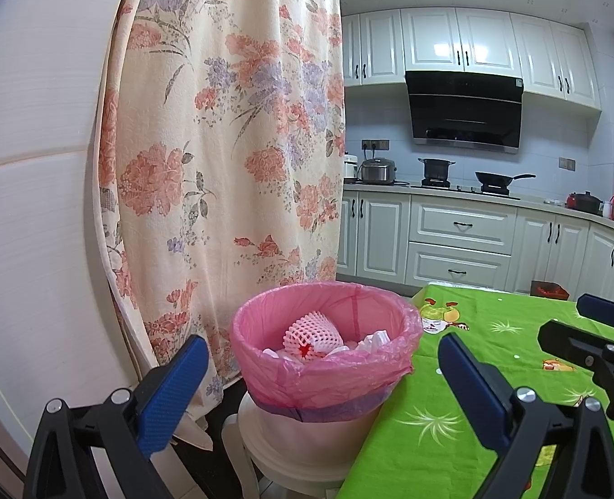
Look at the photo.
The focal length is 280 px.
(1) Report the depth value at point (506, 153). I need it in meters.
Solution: Around 1.74 metres.
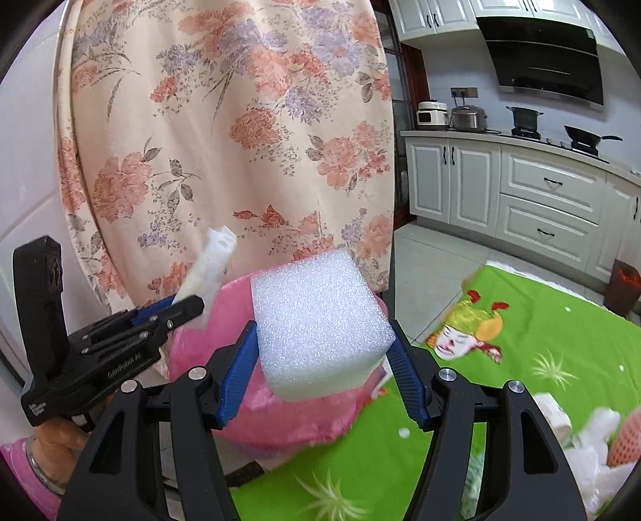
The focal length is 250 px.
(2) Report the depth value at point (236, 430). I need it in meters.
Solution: Around 0.15 metres.
